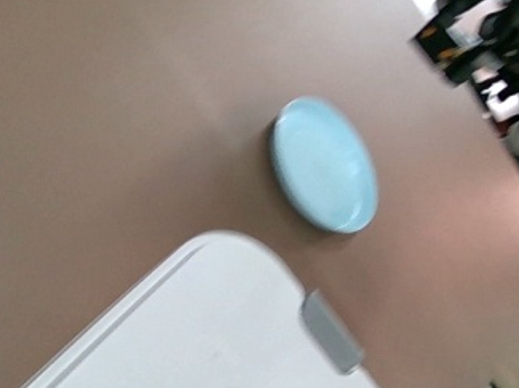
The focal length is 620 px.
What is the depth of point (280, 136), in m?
0.72
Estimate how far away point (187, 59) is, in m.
0.68
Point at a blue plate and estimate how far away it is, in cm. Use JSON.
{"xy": [323, 163], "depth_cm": 75.9}
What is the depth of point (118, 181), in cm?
54.4
